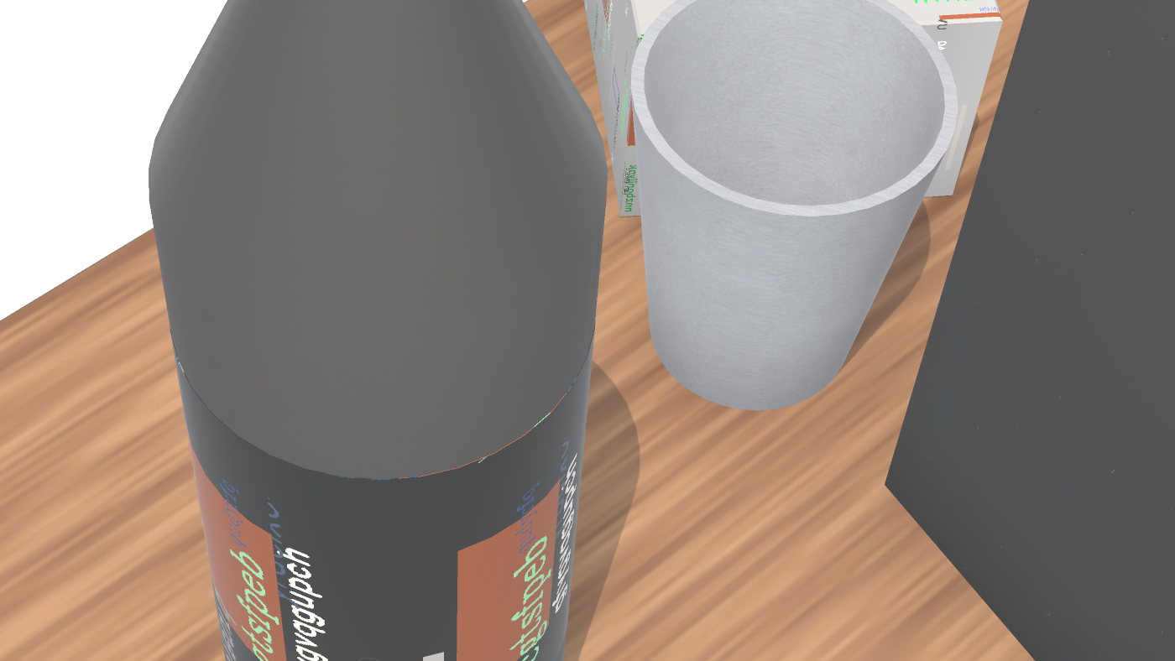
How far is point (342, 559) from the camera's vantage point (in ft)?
1.320

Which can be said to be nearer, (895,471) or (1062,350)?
(1062,350)

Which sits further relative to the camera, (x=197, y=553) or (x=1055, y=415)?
(x=197, y=553)

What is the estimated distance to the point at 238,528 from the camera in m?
0.412

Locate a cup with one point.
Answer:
(787, 140)

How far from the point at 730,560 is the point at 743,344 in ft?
0.174

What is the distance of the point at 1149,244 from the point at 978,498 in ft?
0.378

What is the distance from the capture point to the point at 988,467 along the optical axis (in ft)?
1.688

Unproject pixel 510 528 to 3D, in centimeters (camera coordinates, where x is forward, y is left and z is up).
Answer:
(40.9, 1.4, -3.6)

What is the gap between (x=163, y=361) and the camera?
0.573 meters

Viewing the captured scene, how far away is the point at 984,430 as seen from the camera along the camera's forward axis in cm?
50.9

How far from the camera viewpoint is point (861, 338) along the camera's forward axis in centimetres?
58.9

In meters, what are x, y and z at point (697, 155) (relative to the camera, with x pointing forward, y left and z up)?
(0.568, -0.028, 0.044)

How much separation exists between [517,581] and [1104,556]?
13.9cm

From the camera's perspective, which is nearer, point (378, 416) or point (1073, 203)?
point (378, 416)

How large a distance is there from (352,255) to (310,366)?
0.075 ft

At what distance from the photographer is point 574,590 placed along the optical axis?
21.27 inches

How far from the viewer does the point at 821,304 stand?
0.529 metres
